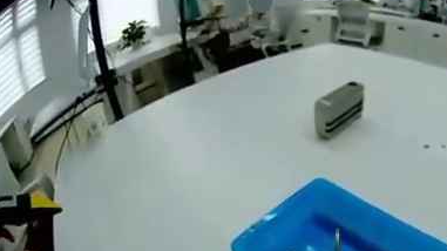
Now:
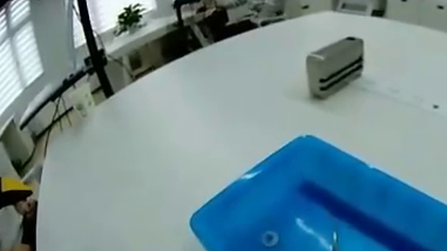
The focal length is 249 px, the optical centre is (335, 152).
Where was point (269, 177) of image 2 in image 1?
[290, 212]
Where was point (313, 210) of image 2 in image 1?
[324, 238]
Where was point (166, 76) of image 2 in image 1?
[174, 105]
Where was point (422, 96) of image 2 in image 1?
[417, 135]
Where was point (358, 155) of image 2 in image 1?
[359, 192]
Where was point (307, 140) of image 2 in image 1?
[321, 183]
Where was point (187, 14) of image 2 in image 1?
[191, 36]
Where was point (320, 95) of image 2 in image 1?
[326, 136]
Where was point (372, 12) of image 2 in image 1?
[370, 39]
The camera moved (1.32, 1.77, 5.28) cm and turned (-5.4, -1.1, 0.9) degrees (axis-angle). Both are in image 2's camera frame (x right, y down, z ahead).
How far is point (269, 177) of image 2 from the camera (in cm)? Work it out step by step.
Match in image 1: (290, 212)
Lens distortion: small
Corrected for the turn = (290, 212) rotated by (5.4, 1.1, -0.9) degrees = (296, 188)
Shift in x = 296 - 269 = 27 px
Pixels from centre = 296 - 335 = -39 px
Depth = (focal length * move right - pixels from centre * move ahead) / shift = (249 * 1.32 - (-39) * 5.28) / 27 = (328.68 - (-205.92)) / 27 = 534.6 / 27 = 19.8 cm
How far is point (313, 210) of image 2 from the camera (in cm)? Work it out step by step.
Match in image 1: (324, 238)
Lens distortion: small
Corrected for the turn = (324, 238) rotated by (5.4, 1.1, -0.9) degrees = (330, 213)
Shift in x = 330 - 313 = 17 px
Pixels from centre = 330 - 335 = -5 px
Depth = (focal length * move right - pixels from centre * move ahead) / shift = (249 * 1.32 - (-5) * 5.28) / 17 = (328.68 - (-26.4)) / 17 = 355.08 / 17 = 20.9 cm
